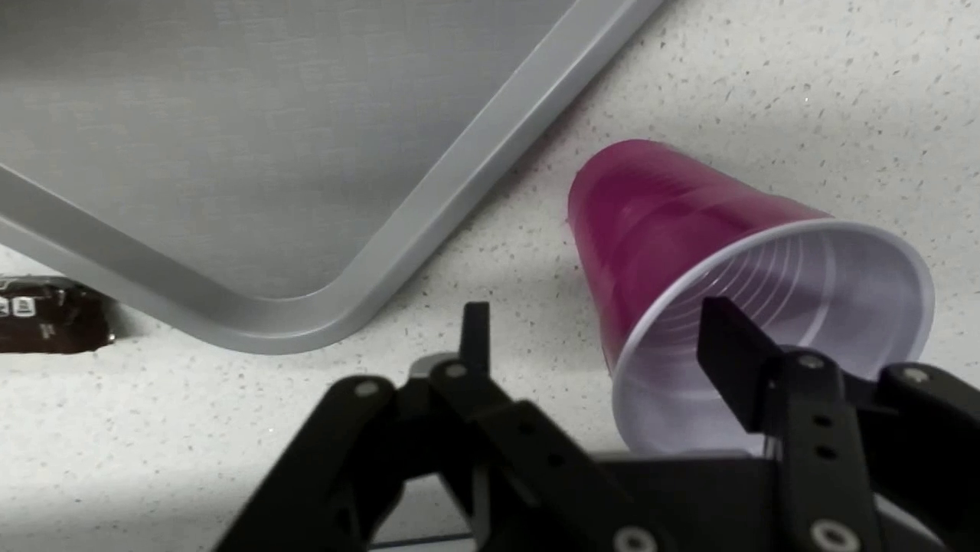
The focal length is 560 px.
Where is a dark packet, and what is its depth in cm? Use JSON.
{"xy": [52, 309], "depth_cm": 22.5}
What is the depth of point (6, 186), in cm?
21.0
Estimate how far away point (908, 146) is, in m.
0.264
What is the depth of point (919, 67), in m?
0.244
